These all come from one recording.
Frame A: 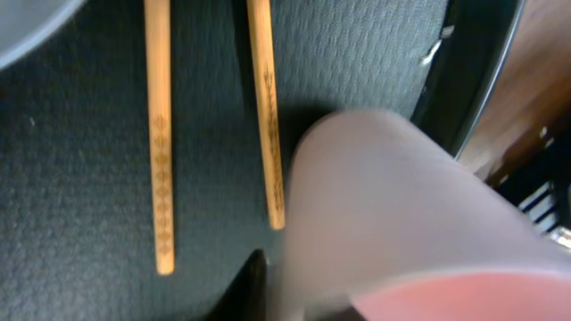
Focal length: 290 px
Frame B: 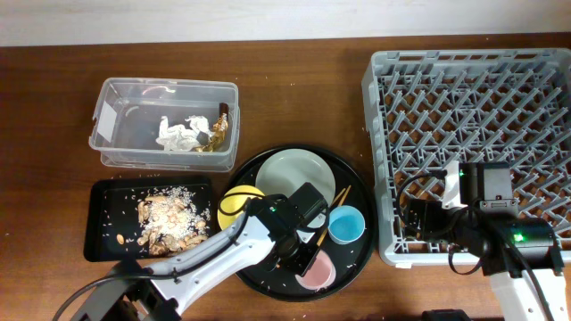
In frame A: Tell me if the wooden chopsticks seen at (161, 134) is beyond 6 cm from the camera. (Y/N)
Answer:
Y
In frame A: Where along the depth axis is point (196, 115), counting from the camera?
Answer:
It's roughly 11.4 cm from the lens.
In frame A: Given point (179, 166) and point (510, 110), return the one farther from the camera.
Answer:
Looks like point (510, 110).
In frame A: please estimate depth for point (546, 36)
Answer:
I'd say 15.9 cm.
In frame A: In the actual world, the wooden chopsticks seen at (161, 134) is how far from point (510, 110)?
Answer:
roughly 19.3 cm
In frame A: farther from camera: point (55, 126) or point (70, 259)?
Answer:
Farther: point (70, 259)
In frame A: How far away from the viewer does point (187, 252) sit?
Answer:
The depth is 13.7 cm.
